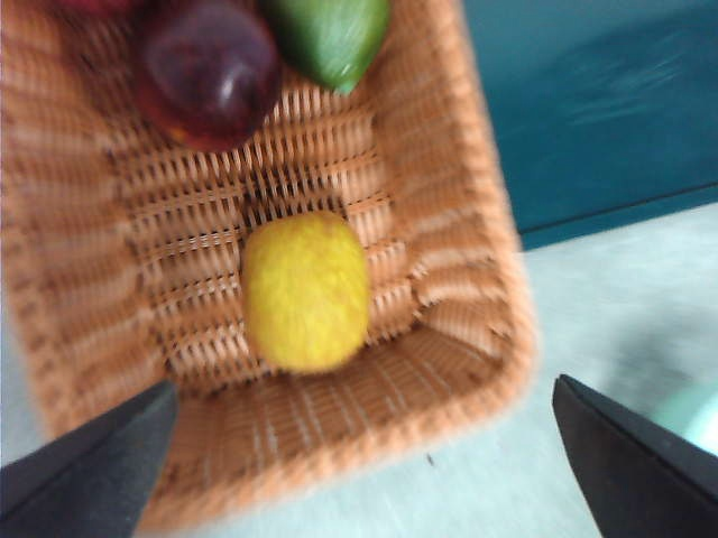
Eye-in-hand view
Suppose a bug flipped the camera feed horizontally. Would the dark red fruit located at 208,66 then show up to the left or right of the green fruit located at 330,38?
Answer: right
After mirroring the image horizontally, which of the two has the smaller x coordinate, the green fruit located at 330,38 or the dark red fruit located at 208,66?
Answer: the green fruit
